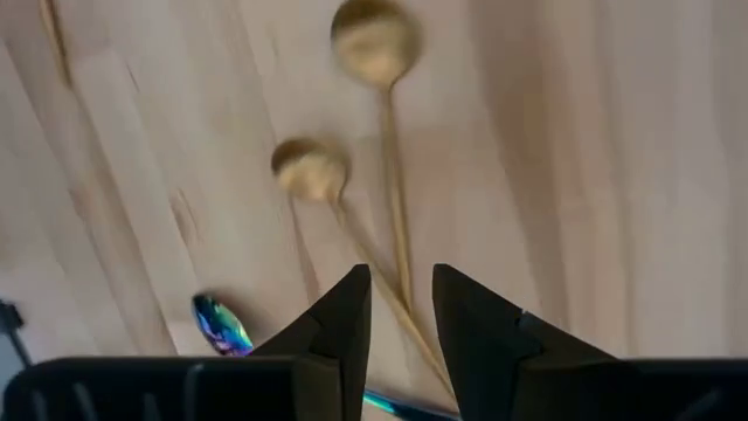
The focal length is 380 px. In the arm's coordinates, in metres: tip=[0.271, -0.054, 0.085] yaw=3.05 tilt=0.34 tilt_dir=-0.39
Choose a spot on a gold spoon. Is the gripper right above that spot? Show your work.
Gold spoon: at (375, 34)
Spot straight below the gripper: (448, 204)
Gap right in the image ≈ -0.033 m
Gap up in the image ≈ 0.078 m
Image right, in the arm's axes = (cos(yaw), sin(yaw)) = (cos(3.05), sin(3.05)) = (-0.996, 0.091)
Image up, in the arm's axes = (-sin(yaw), cos(yaw)) = (-0.091, -0.996)
Move = gap right · image right + gap up · image up = -0.033 · (-0.996, 0.091) + 0.078 · (-0.091, -0.996) = (0.026, -0.081) m
Target = tip + move = (0.271, -0.054) + (0.026, -0.081) = (0.297, -0.135) m
Length of the move = √(0.026² + (-0.081)²) = 0.085 m
Lined up (within 0.02 m)? 0.085 ≥ 0.02, so no
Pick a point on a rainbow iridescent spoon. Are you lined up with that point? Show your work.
Rainbow iridescent spoon: at (219, 325)
Spot straight below the gripper: (448, 204)
Gap right in the image ≈ -0.145 m
Gap up in the image ≈ -0.093 m
Image right, in the arm's axes = (cos(yaw), sin(yaw)) = (cos(3.05), sin(3.05)) = (-0.996, 0.091)
Image up, in the arm's axes = (-sin(yaw), cos(yaw)) = (-0.091, -0.996)
Move = gap right · image right + gap up · image up = -0.145 · (-0.996, 0.091) + (-0.093) · (-0.091, -0.996) = (0.153, 0.079) m
Target = tip + move = (0.271, -0.054) + (0.153, 0.079) = (0.424, 0.025) m
Length of the move = √(0.153² + 0.079²) = 0.172 m
Lined up (within 0.02 m)? 0.172 ≥ 0.02, so no
